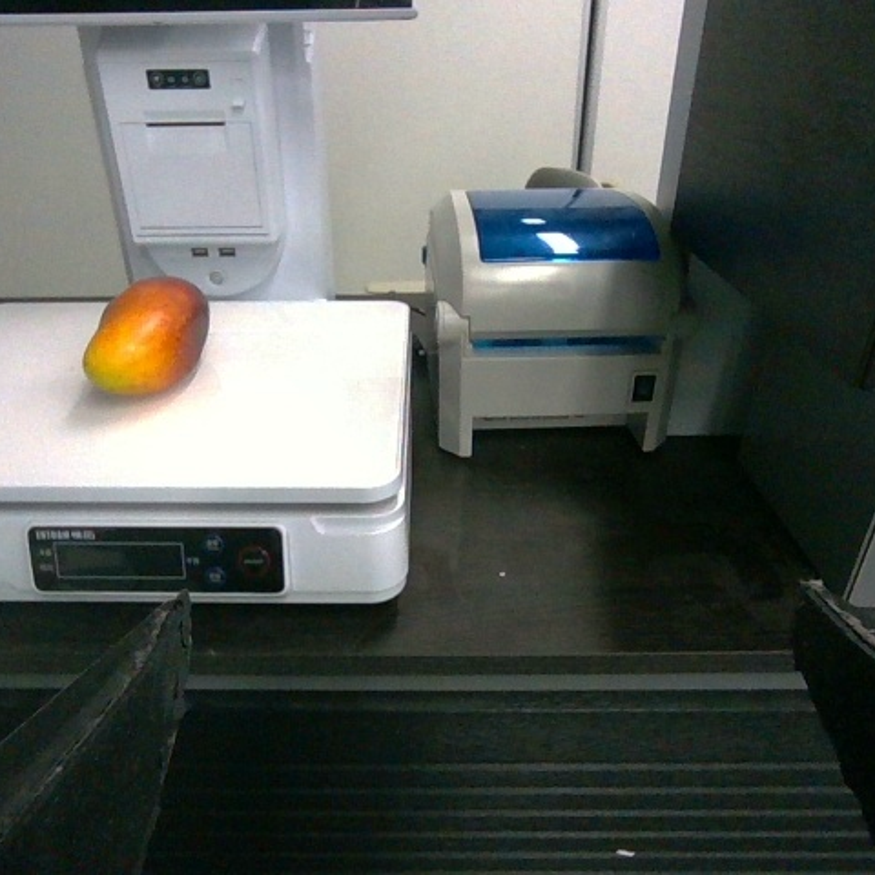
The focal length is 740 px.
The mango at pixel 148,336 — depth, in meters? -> Approx. 0.429 m.
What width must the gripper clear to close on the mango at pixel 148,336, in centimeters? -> Approx. 6.2 cm.
